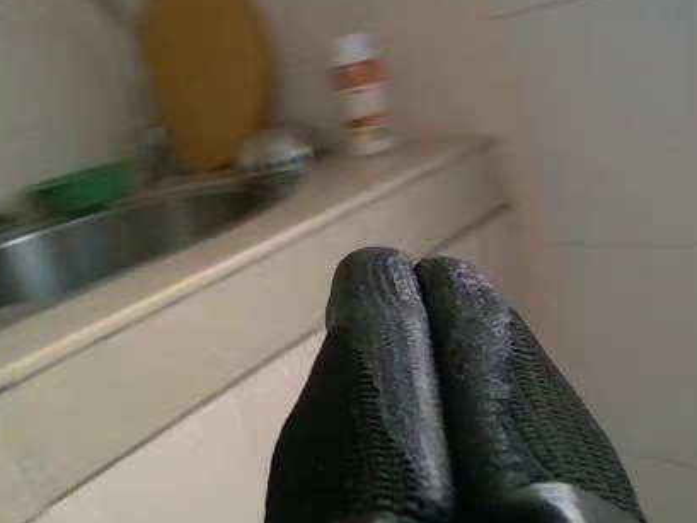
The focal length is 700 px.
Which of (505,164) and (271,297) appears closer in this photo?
(271,297)

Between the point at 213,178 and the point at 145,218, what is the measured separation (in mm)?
96

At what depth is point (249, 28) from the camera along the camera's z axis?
84.2 centimetres

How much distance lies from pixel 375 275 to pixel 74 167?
3.102 ft

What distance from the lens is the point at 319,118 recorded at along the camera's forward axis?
0.842 meters

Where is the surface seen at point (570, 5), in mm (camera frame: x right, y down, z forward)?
(203, -234, 609)

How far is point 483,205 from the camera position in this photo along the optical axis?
0.692 m

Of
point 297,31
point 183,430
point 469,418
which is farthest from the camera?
point 297,31

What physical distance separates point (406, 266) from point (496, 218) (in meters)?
0.643

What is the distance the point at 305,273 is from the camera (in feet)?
1.672

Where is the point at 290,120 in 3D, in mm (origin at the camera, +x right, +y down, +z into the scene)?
(-73, -180, 870)

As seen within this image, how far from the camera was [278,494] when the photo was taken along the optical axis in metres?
0.066

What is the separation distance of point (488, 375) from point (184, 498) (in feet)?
1.348

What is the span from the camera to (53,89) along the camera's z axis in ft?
2.998

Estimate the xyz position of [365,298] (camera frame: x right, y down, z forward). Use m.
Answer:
(0.002, 0.004, 0.077)

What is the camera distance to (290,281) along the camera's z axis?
1.636ft

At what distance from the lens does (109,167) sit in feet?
3.057

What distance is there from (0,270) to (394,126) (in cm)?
47.5

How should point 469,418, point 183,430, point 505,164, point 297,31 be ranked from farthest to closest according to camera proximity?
point 297,31 → point 505,164 → point 183,430 → point 469,418

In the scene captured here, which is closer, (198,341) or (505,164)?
(198,341)

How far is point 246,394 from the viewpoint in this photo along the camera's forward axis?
1.548 feet

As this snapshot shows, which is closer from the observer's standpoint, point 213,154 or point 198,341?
point 198,341

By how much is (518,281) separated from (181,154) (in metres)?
0.483
